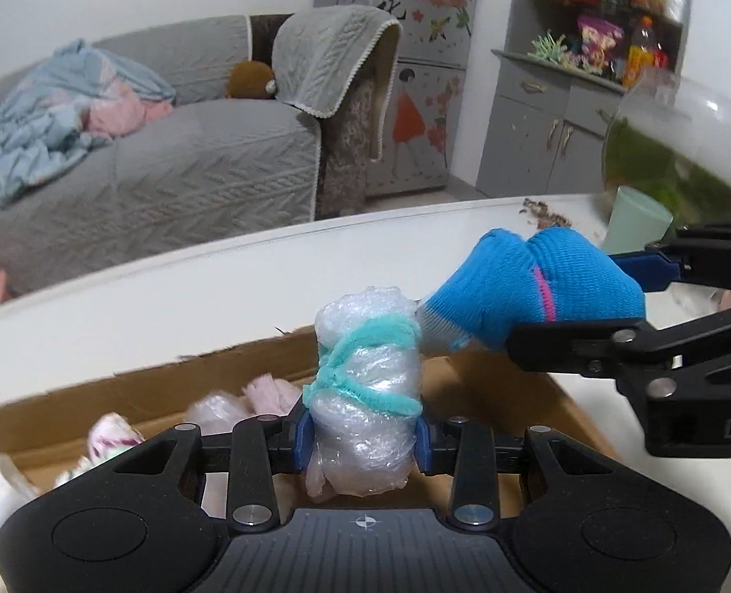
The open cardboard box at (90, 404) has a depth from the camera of 142 mm.
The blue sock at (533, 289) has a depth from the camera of 129 mm.
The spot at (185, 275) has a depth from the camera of 283 mm.
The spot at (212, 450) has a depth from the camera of 91 mm.
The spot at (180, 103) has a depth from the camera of 1122 mm.
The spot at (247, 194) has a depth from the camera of 944 mm.
